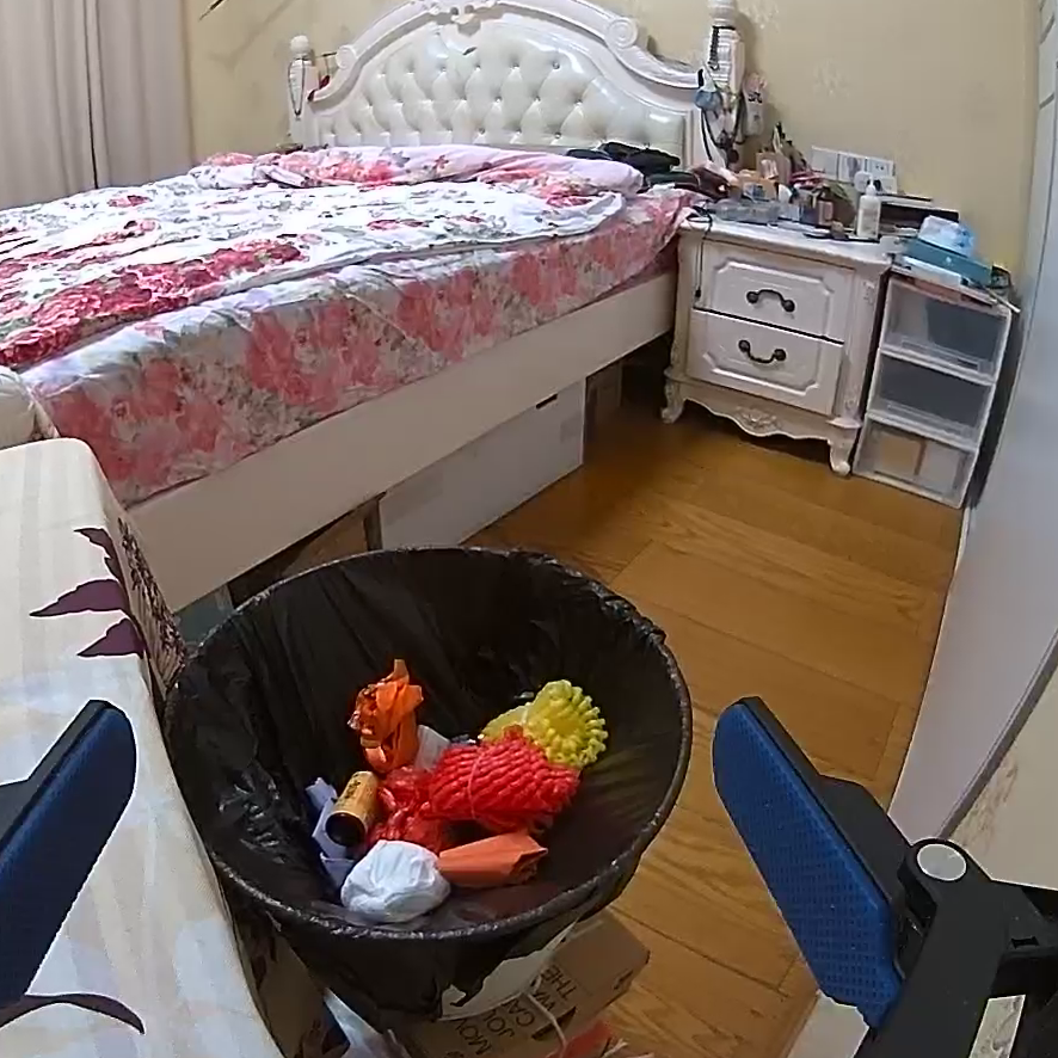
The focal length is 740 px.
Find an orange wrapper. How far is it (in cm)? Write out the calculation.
Pixel: (387, 708)
Endpoints: (358, 734), (422, 703)
Apparent span = sqrt((422 - 358)**2 + (734 - 703)**2) = 71 px
True span ~ 4.4 cm
Distance from the camera = focal length * true span / apparent span = 740 * 4.4 / 71 = 45.9 cm
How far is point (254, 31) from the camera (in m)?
2.833
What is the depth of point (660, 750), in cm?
33.7
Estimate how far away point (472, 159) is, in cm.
175.6
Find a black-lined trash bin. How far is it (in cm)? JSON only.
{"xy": [486, 628], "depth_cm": 48.3}
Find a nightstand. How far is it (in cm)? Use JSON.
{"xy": [772, 305], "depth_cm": 159.3}
